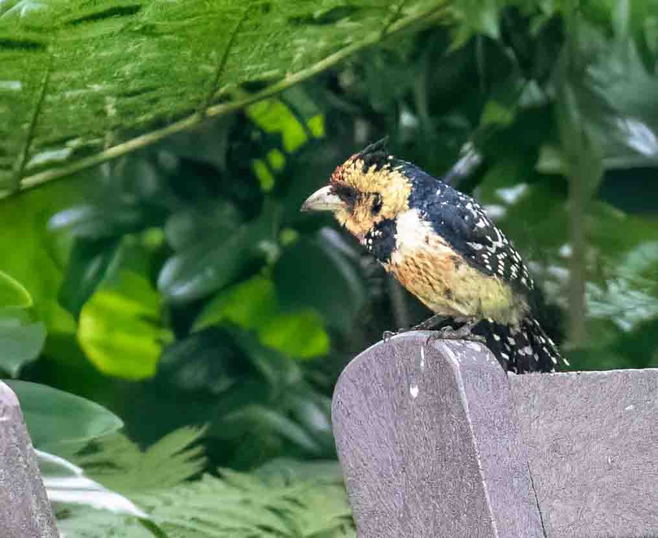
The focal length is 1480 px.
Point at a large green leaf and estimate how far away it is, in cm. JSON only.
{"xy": [60, 415], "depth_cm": 94.2}
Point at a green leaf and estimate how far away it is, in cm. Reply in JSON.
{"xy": [142, 461], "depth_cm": 106.3}
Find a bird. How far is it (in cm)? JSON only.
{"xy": [441, 255], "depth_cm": 88.2}
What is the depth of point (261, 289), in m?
1.271
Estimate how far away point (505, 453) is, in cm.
69.6
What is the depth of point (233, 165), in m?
1.249
